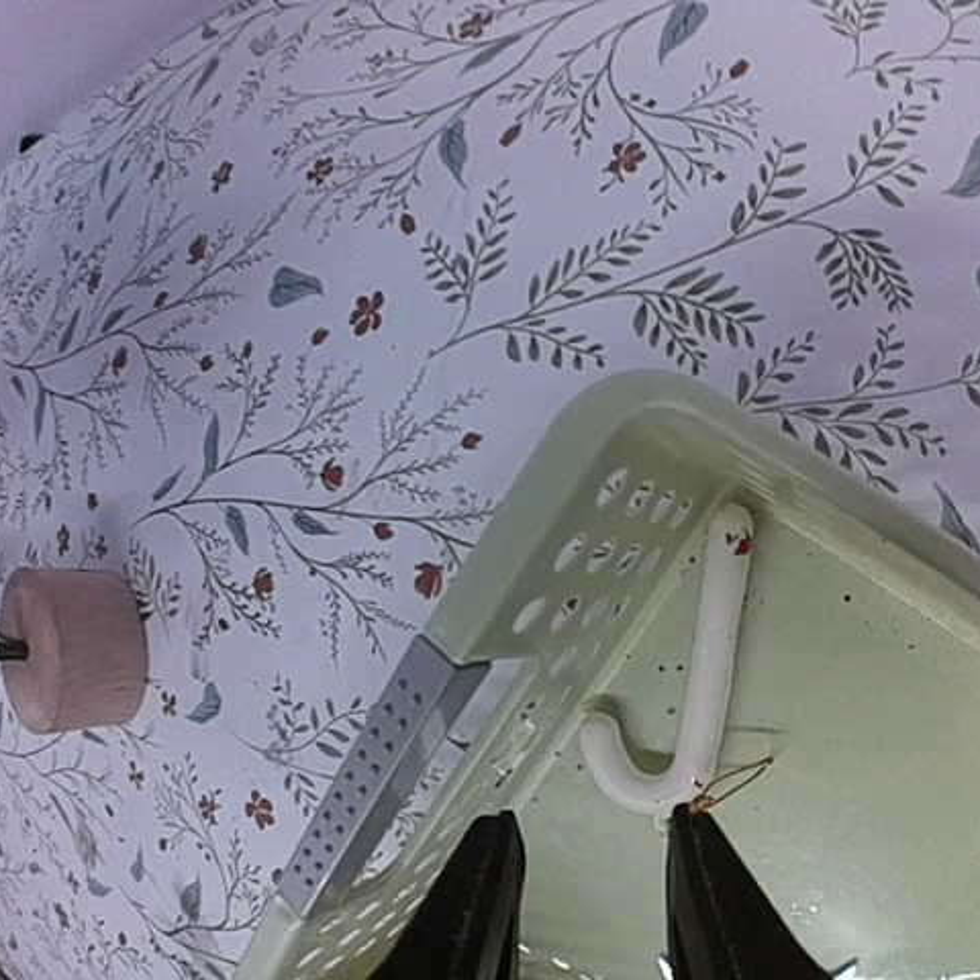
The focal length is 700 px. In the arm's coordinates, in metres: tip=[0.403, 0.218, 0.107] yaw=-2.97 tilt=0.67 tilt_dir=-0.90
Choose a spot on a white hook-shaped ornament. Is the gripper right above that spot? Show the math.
White hook-shaped ornament: pixel (701, 654)
Spot straight below the gripper: (706, 725)
Gap right in the image ≈ -0.001 m
Gap up in the image ≈ 0.019 m
Image right, in the arm's axes = (cos(yaw), sin(yaw)) = (cos(-2.97), sin(-2.97)) = (-0.985, -0.171)
Image up, in the arm's axes = (-sin(yaw), cos(yaw)) = (0.171, -0.985)
Move = gap right · image right + gap up · image up = -0.001 · (-0.985, -0.171) + 0.019 · (0.171, -0.985) = (0.004, -0.019) m
New position = tip + move = (0.403, 0.218) + (0.004, -0.019) = (0.407, 0.199) m
Distance to move = √(0.004² + (-0.019)²) = 0.019 m
Lined up (within 0.02 m)? 0.019 < 0.02, so yes
